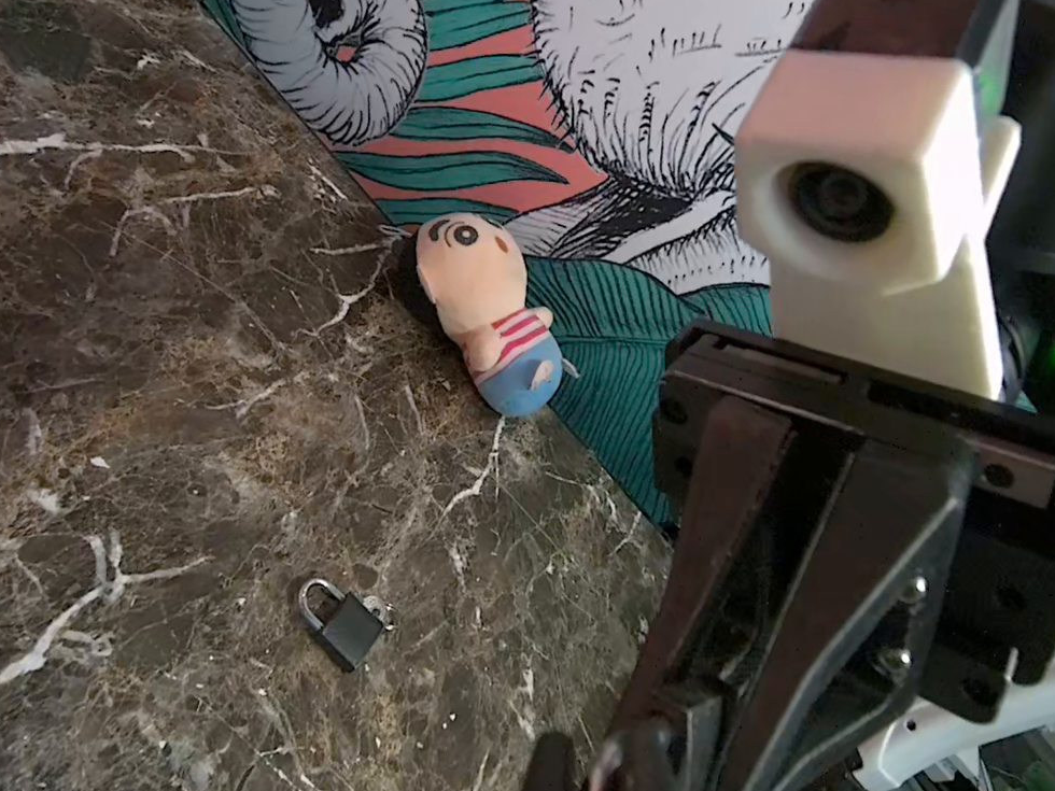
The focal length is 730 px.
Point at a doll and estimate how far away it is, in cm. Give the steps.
Location: (474, 271)
Opposite edges: (443, 215), (540, 407)
Span in pixels = sqrt((540 - 443)^2 + (407 - 215)^2) = 215 px
Physical span ≈ 16.9 cm
Distance from the camera = focal length * physical span / span in pixels = 730 * 16.9 / 215 = 57.4 cm
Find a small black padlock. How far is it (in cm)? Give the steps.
Location: (351, 625)
Opposite edges: (311, 579), (372, 647)
Span in pixels = sqrt((372 - 311)^2 + (647 - 579)^2) = 91 px
Physical span ≈ 5.1 cm
Distance from the camera = focal length * physical span / span in pixels = 730 * 5.1 / 91 = 40.9 cm
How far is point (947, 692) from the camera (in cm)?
17.1
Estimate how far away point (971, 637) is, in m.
0.169
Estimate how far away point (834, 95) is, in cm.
11.3
